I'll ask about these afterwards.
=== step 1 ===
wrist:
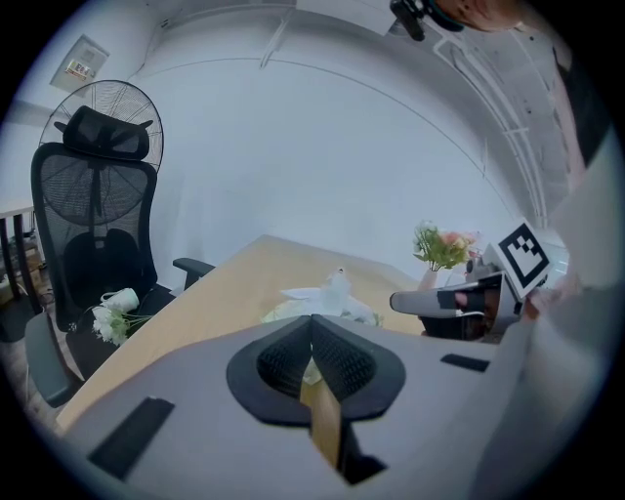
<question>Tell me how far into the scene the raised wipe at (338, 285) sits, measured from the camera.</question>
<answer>about 7.0 inches</answer>
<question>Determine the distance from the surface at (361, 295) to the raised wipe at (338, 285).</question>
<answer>about 11.0 inches</answer>
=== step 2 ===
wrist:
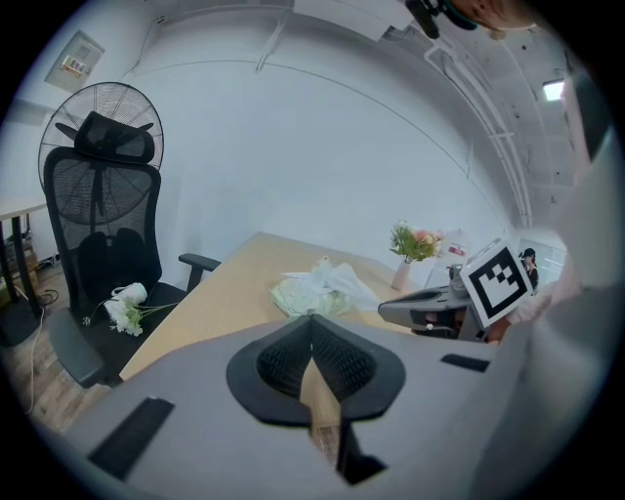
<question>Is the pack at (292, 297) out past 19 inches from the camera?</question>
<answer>no</answer>
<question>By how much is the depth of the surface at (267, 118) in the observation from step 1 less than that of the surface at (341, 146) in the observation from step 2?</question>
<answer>7.6 inches</answer>
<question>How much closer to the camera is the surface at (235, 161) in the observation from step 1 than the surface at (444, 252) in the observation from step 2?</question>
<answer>20.6 inches</answer>
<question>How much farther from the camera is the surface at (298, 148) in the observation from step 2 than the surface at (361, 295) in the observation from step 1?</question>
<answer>20.1 inches</answer>
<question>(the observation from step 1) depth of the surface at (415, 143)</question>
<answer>about 36.1 inches</answer>
